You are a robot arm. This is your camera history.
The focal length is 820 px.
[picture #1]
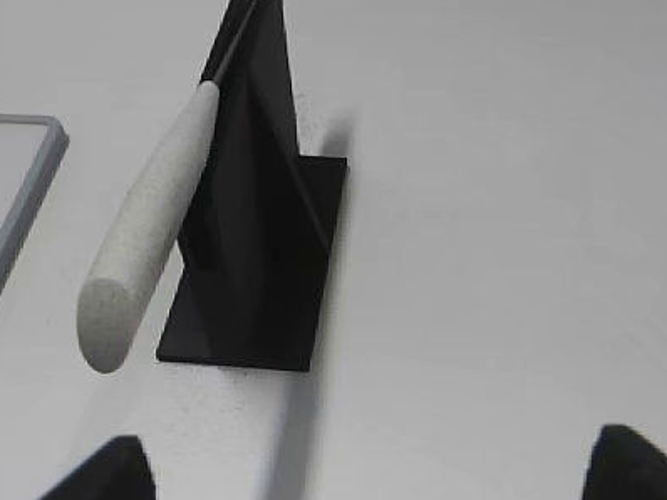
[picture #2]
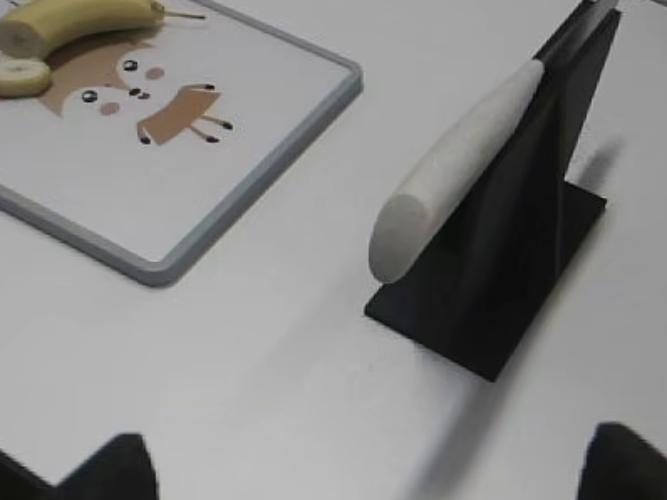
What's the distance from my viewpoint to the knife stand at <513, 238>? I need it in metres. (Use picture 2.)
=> 0.432 m.
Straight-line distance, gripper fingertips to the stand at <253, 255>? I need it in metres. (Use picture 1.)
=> 0.294 m.
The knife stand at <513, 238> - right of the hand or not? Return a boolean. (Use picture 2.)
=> True
